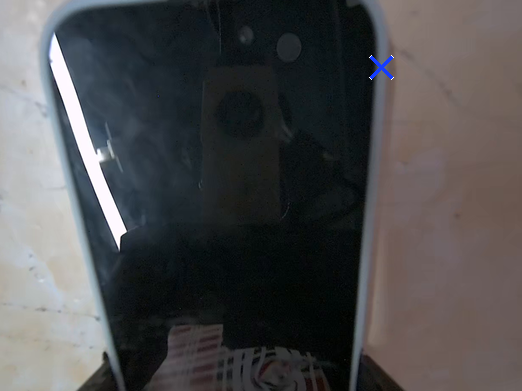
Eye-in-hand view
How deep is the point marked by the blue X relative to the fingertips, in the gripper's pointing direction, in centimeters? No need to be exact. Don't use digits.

Two centimetres.

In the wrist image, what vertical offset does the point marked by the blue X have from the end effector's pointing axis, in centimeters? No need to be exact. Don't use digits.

Nine centimetres up.

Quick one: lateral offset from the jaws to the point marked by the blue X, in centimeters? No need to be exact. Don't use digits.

Four centimetres to the right.

